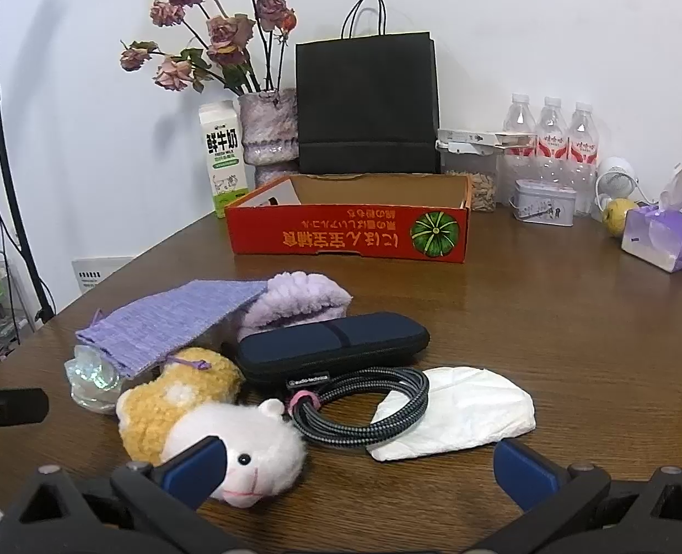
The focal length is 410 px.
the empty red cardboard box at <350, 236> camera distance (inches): 20
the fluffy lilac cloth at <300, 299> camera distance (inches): 13
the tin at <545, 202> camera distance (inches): 24
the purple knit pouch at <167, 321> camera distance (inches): 11
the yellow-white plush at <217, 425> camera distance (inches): 8
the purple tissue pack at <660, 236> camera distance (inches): 18
